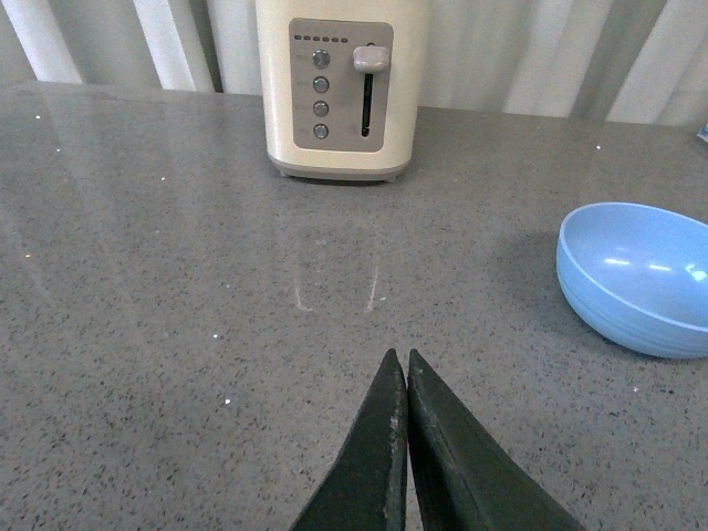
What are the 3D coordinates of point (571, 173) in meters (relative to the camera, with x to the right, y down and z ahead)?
(0.276, -0.125, 0.555)

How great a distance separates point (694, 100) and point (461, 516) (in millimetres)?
811

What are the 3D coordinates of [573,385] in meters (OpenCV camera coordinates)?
(0.147, 0.076, 0.293)

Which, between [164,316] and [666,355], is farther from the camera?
[164,316]

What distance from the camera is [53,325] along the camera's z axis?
12.60 inches

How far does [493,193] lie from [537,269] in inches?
5.36

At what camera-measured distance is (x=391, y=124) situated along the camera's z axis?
0.420m

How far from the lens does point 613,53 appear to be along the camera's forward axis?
2.059 feet

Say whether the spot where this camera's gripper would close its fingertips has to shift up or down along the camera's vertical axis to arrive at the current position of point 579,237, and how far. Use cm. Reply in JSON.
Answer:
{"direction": "up", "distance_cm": 5.0}

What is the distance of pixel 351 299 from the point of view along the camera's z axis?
35.8cm

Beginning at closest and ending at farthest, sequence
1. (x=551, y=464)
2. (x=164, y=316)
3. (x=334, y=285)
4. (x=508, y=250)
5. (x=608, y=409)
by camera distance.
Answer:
(x=551, y=464)
(x=608, y=409)
(x=164, y=316)
(x=334, y=285)
(x=508, y=250)

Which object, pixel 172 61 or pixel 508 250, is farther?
pixel 172 61

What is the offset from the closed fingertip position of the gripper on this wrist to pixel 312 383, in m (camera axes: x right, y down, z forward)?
(-0.036, 0.051, 0.186)

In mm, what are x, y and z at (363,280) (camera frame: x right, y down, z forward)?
(9, 7, 379)

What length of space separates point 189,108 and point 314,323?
0.488 metres

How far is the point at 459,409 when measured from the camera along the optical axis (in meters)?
0.077

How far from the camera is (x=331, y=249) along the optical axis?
41.1 centimetres

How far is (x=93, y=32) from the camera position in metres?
0.633

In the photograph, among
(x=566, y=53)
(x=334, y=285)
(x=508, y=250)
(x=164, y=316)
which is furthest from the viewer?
(x=566, y=53)

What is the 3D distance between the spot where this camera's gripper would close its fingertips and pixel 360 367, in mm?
203

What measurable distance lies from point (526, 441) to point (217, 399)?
18.8 centimetres

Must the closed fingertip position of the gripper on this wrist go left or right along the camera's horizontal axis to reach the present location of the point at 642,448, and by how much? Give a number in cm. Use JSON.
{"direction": "right", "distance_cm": 16.1}

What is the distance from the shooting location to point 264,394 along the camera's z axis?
27.9cm

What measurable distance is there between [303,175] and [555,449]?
1.124 ft

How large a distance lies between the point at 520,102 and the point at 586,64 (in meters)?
0.095

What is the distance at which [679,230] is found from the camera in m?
0.344

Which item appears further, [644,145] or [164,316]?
[644,145]
